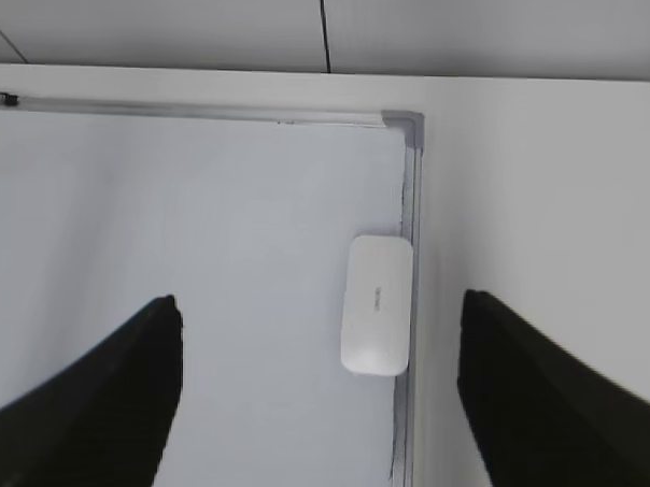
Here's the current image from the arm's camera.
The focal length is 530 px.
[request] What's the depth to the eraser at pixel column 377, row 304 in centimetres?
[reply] ~50.9 centimeters
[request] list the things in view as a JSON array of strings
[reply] ["white rounded rectangular object", "whiteboard with grey frame", "white surface", "two dark gripper fingers"]
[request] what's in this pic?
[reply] A white rounded rectangular object, possibly a whiteboard eraser, lies by the edge of a grey-framed whiteboard, with two dark gripper fingers in the foreground.
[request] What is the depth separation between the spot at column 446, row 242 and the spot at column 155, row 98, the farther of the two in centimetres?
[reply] ~9.0 centimeters
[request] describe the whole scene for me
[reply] A whiteboard with a grey frame and corner cap sits on a white surface, and a white rounded block with small dark lettering rests by its right edge. Two dark, blurry gripper fingers reach in from the lower left and lower right. Pale panels with a dark seam run along the top.
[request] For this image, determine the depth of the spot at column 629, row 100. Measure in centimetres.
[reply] ~56.3 centimeters
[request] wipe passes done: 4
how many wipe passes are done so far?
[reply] 4 wipe passes are done.
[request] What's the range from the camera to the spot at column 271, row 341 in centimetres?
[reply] ~50.8 centimeters
